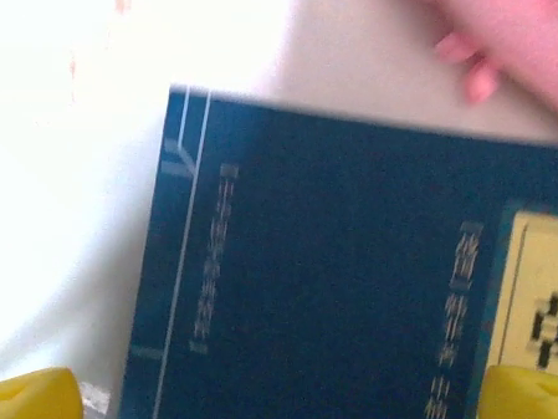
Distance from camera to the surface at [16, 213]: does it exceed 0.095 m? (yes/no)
Yes.

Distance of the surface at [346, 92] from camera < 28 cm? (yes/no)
Yes.

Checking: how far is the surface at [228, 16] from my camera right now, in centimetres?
About 16 cm.

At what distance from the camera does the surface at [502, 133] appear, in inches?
About 8 in.

